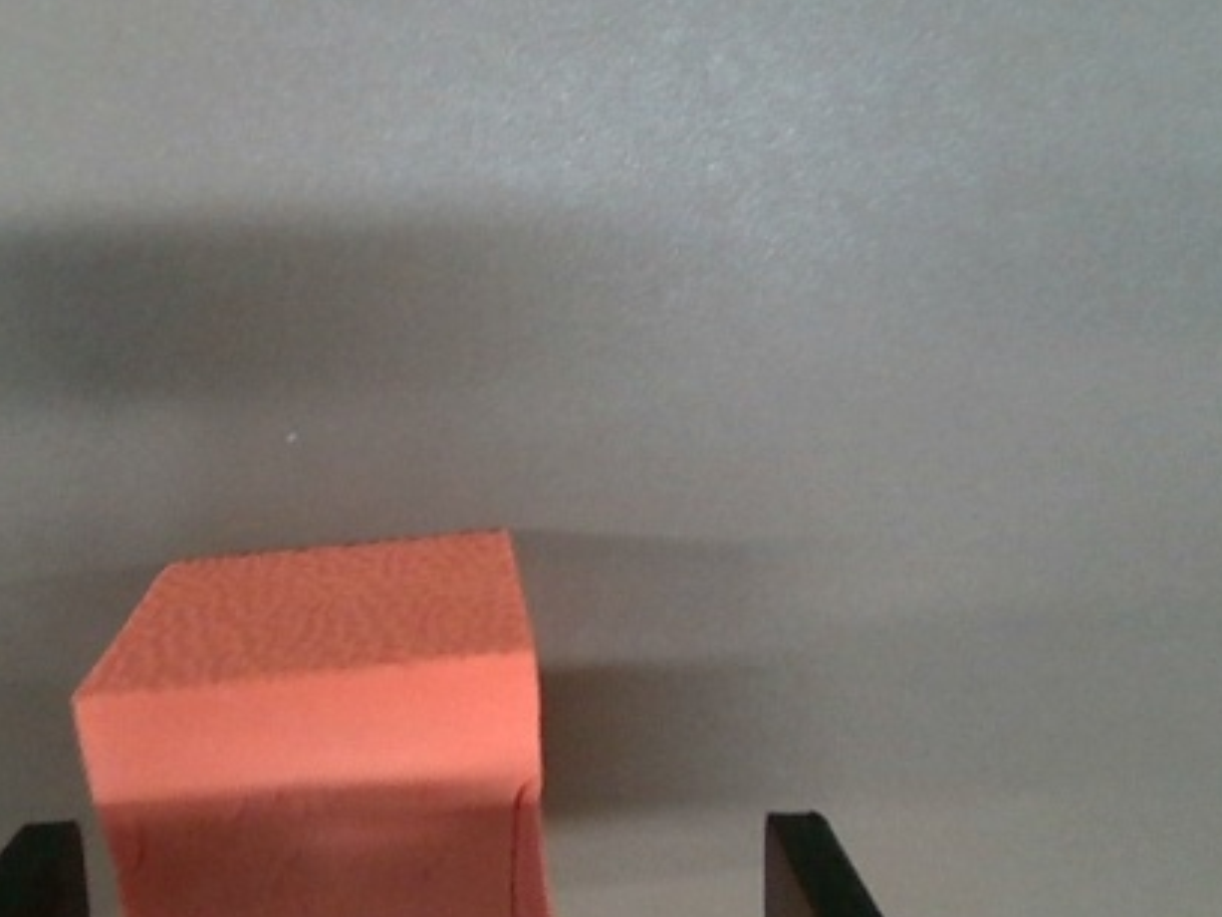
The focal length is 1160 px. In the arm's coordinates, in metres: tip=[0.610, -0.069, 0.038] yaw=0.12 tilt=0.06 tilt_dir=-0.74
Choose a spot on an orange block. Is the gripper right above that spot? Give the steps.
Orange block: pixel (327, 861)
Spot straight below the gripper: (430, 852)
Error right in the picture ≈ -0.012 m
Error up in the picture ≈ 0.010 m
Picture right, in the arm's axes = (cos(yaw), sin(yaw)) = (cos(0.12), sin(0.12)) = (0.993, 0.120)
Picture up, in the arm's axes = (-sin(yaw), cos(yaw)) = (-0.120, 0.993)
Move = error right × picture right + error up × picture up = -0.012 × (0.993, 0.120) + 0.010 × (-0.120, 0.993) = (-0.013, 0.008) m
New position = tip + move = (0.610, -0.069) + (-0.013, 0.008) = (0.597, -0.061) m
Distance to move = √((-0.013)² + 0.008²) = 0.015 m
Lined up (within 0.02 m)? 0.015 < 0.02, so yes
